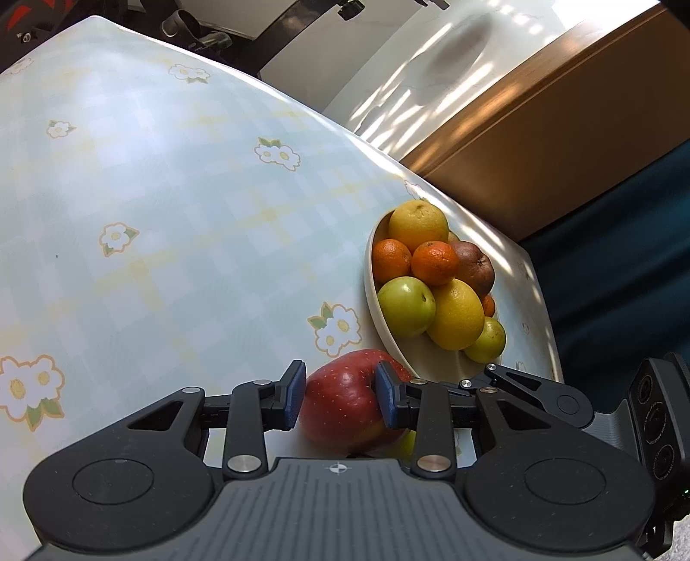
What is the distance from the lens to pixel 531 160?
0.42 metres

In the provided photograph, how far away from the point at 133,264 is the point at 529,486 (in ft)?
0.66

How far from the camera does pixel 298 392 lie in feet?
0.41

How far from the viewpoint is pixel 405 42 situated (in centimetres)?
64.3

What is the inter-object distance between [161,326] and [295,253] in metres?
0.11

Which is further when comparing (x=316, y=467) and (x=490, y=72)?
(x=490, y=72)

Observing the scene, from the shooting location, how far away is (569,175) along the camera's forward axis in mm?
438

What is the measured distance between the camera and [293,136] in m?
0.29

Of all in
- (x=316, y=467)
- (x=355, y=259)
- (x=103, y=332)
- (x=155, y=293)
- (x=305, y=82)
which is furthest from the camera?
(x=305, y=82)

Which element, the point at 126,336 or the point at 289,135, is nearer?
the point at 126,336

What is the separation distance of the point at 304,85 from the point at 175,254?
952mm

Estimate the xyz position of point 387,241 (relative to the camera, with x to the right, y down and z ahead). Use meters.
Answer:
(0.038, -0.041, 0.258)

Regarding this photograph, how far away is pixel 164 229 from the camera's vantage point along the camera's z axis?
0.18 m

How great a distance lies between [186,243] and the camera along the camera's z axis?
0.19 m

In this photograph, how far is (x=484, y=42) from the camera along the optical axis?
1.331 ft

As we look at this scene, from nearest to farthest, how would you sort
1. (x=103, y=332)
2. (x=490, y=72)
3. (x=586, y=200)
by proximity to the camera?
1. (x=103, y=332)
2. (x=490, y=72)
3. (x=586, y=200)

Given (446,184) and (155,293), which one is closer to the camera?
(155,293)

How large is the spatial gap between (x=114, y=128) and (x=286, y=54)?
0.84m

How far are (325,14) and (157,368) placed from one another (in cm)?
96.7

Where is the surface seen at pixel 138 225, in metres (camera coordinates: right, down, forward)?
(-0.125, -0.041, 0.169)

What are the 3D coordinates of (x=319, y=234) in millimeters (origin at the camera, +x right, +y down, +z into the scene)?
(-17, -47, 259)

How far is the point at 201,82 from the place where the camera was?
0.814ft

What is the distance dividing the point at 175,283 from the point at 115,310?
41 millimetres
